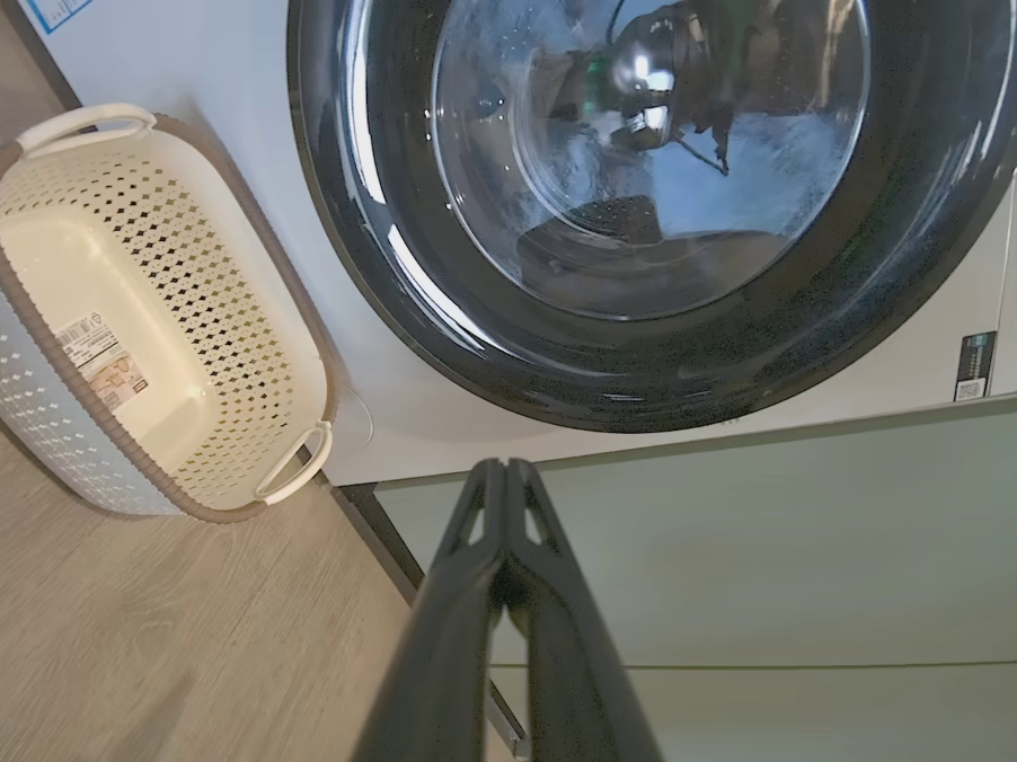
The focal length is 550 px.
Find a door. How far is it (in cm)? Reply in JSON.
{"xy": [689, 390], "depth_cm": 46.5}
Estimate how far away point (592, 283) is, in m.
0.470
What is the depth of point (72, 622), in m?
0.431
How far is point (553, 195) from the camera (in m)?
0.450
